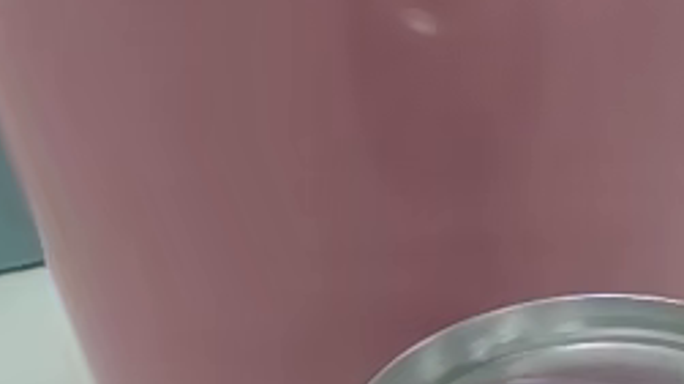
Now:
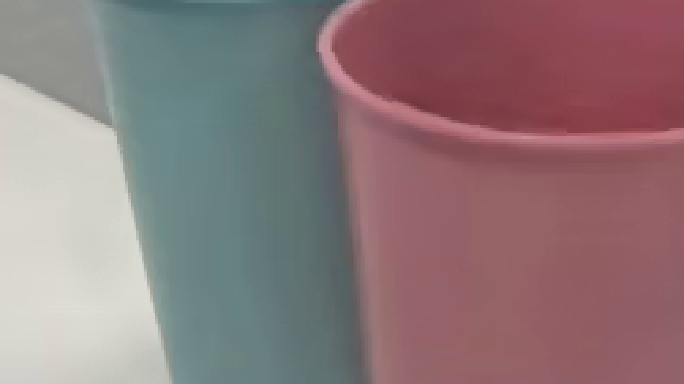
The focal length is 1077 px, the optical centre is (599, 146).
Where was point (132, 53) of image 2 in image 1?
out of view
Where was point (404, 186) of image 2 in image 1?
out of view
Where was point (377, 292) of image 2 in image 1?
out of view
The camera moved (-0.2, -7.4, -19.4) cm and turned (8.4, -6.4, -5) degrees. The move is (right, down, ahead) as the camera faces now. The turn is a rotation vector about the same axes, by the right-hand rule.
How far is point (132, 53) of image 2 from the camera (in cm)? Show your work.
Match in image 1: out of view, so can't triangulate
Estimated depth ≈ 39.7 cm
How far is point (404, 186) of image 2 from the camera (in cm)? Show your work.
Match in image 1: out of view, so can't triangulate
Estimated depth ≈ 30.7 cm
